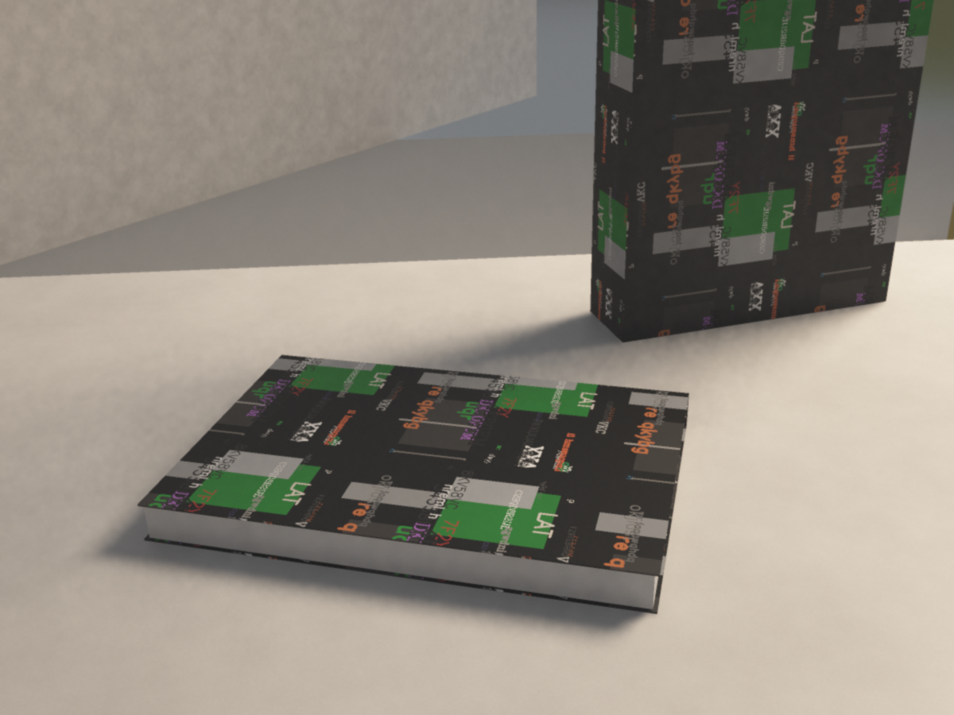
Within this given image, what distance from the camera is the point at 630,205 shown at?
0.628m

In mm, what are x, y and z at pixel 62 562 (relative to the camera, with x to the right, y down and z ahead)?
(-187, 92, 474)

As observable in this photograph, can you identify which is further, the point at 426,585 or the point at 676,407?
the point at 676,407

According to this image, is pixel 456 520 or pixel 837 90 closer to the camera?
pixel 456 520

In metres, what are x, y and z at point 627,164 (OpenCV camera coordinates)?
(0.089, -0.114, 0.619)

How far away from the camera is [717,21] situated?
23.48 inches

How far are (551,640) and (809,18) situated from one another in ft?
1.313

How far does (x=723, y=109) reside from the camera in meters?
0.620

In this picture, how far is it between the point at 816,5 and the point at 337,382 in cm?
35.1

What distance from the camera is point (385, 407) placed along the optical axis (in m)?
0.557

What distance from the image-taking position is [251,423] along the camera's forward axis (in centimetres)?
54.4

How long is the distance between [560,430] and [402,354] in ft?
0.533

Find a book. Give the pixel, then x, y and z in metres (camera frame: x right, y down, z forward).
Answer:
(438, 480), at (-0.018, 0.057, 0.491)

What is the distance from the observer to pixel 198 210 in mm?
4001

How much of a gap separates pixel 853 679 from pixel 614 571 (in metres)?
0.098

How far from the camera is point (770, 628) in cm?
42.3

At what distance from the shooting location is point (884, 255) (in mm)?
700
